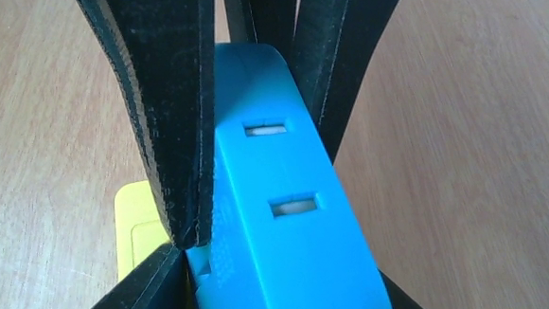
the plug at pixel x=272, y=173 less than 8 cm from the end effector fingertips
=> yes
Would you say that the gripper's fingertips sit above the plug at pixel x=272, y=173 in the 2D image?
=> no
